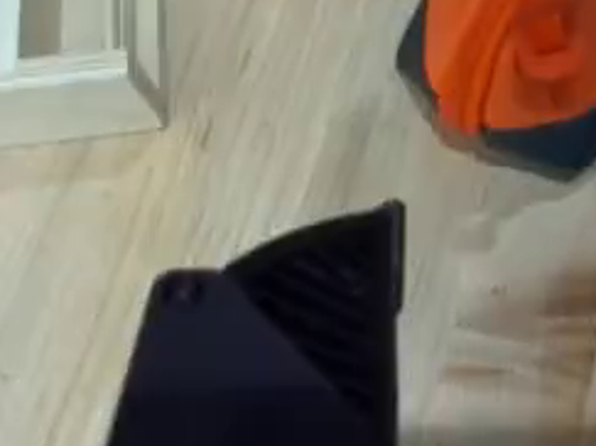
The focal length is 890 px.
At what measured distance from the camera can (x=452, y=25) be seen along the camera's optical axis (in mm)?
256

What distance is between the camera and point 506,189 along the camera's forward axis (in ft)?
0.963

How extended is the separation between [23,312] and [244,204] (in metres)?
0.079

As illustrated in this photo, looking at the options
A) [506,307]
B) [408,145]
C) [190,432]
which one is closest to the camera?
[190,432]

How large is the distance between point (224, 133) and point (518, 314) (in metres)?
0.118

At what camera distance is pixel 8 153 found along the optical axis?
325 mm

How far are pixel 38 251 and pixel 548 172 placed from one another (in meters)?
0.173

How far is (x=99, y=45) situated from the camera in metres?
0.318

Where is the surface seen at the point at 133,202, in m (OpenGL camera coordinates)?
(-0.055, 0.007, -0.313)

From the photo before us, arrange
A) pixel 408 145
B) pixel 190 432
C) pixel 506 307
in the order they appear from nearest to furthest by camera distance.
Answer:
pixel 190 432 < pixel 506 307 < pixel 408 145

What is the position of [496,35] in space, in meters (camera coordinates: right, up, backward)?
(0.055, 0.052, -0.239)

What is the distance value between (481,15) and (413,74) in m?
0.064

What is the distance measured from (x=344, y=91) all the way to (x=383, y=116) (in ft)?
0.056

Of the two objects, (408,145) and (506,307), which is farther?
(408,145)

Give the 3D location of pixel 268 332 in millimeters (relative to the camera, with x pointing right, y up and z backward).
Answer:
(-4, -17, -144)

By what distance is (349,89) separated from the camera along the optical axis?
0.313 metres

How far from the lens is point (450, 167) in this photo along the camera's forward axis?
299mm

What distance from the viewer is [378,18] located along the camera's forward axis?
1.049ft

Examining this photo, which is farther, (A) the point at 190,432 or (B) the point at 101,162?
(B) the point at 101,162

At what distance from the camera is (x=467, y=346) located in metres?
0.281

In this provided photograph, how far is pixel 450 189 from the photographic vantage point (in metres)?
0.297

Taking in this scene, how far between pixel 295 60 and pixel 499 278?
0.107 metres
